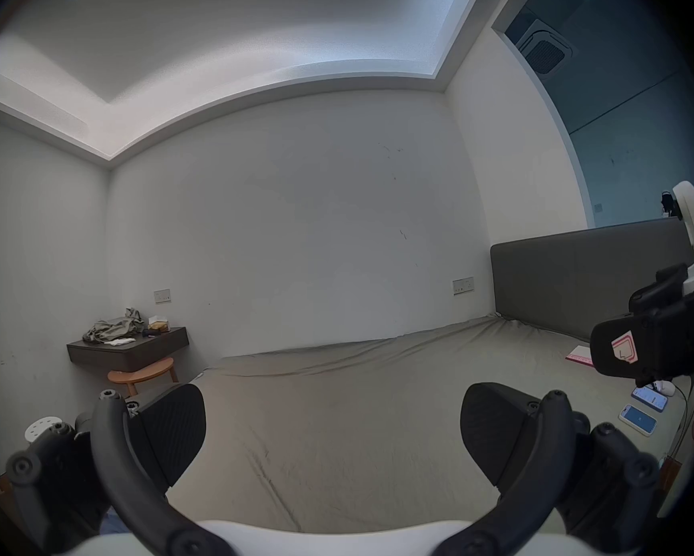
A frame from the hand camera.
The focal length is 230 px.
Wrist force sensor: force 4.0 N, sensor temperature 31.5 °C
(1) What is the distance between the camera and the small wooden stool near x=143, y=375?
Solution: 78 centimeters
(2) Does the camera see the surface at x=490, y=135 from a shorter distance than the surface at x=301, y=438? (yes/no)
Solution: No
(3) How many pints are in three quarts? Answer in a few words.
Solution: Six pints.
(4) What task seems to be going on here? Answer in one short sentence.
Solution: The gripper is held open over a bed with a plain sheet, but no clear task is under way yet.
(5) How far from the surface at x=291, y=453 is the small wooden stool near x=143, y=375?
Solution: 93 centimeters
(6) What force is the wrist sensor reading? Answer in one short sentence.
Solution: The wrist sensor reads a force of 4.0 N.
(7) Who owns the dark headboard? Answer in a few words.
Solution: Can't tell from the photo.
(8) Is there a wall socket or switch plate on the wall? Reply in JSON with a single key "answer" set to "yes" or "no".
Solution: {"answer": "yes"}
